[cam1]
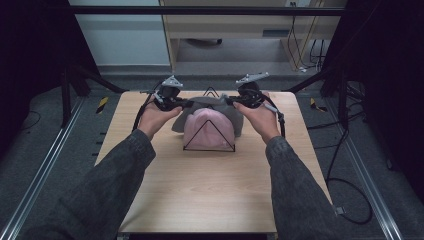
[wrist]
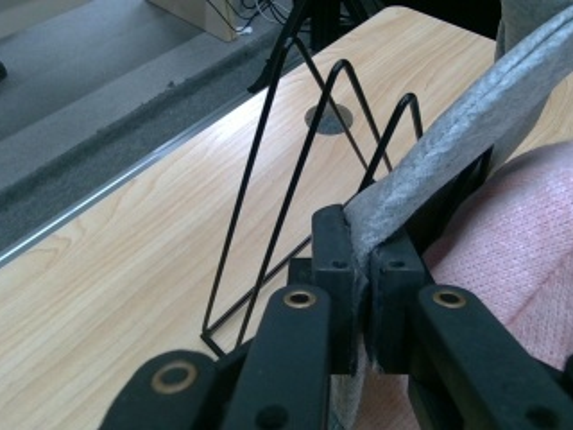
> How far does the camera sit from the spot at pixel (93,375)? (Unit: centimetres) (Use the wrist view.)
approximately 26.0 cm
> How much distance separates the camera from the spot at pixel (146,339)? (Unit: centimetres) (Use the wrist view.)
approximately 27.2 cm
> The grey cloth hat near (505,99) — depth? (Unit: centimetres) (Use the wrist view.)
approximately 7.8 cm
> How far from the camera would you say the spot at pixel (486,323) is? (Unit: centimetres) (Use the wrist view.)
approximately 6.1 cm
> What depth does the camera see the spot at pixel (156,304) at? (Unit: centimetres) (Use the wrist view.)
approximately 28.7 cm
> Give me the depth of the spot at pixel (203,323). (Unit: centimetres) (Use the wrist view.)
approximately 26.0 cm
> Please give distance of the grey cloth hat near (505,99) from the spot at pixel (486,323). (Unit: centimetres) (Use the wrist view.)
approximately 4.7 cm
